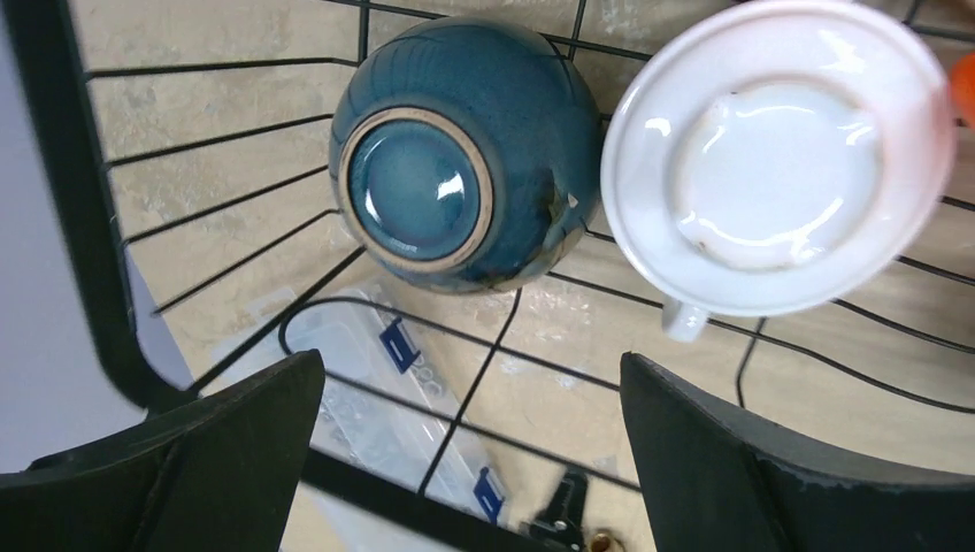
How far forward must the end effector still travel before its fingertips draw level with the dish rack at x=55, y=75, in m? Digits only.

0.046

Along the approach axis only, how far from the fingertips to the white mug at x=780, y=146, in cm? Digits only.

5.0

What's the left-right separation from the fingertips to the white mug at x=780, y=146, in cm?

9.5 right

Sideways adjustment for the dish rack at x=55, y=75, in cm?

10.9 left

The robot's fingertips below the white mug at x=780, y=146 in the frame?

yes

